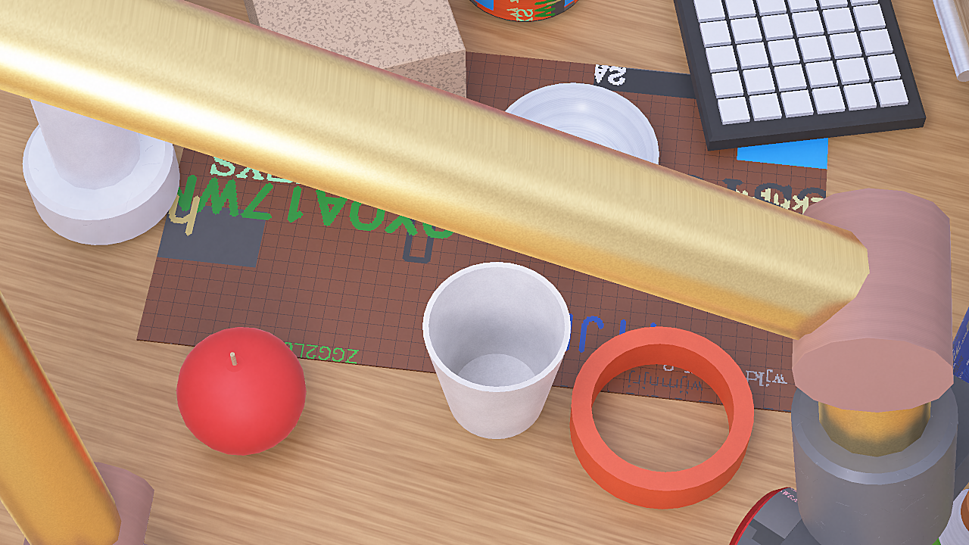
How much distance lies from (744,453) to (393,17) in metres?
0.314

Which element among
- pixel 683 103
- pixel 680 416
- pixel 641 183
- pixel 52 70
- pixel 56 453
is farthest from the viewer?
pixel 683 103

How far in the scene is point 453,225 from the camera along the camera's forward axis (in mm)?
583

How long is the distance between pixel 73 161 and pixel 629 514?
360 mm

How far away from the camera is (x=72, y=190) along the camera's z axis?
106.5 cm

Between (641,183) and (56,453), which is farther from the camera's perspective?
(56,453)

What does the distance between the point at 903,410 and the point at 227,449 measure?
42.8 centimetres

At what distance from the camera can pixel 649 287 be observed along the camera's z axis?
611 millimetres

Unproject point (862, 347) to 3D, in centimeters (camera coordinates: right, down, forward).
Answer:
(12.4, 2.4, 62.2)

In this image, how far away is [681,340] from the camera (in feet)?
3.375

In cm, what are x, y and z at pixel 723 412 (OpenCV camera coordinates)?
(13.1, 7.6, 103.5)

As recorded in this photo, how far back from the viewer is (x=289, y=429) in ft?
3.276

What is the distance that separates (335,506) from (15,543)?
169mm

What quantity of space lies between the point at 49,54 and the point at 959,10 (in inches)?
29.73

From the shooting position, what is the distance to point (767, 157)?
1.117 meters

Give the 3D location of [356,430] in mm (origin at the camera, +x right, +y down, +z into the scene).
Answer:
(-69, 86, 1030)

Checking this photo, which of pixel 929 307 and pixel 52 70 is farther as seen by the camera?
pixel 929 307

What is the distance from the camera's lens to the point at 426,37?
1.065m

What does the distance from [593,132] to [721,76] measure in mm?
84

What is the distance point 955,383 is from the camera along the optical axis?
0.788 meters

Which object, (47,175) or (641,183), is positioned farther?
(47,175)

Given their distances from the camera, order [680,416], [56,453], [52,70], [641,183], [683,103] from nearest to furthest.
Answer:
[52,70], [641,183], [56,453], [680,416], [683,103]

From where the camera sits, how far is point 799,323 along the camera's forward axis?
2.058 ft
